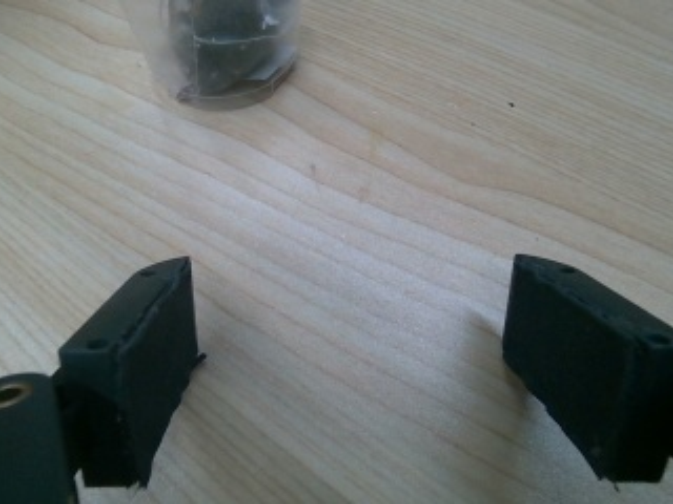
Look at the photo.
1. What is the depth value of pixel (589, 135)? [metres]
0.142 metres
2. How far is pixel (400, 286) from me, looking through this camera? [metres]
0.114 metres
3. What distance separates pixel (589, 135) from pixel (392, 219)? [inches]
2.7 inches
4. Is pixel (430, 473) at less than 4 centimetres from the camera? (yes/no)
no
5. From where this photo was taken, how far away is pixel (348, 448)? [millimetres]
95 millimetres
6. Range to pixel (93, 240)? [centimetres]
11.7 centimetres
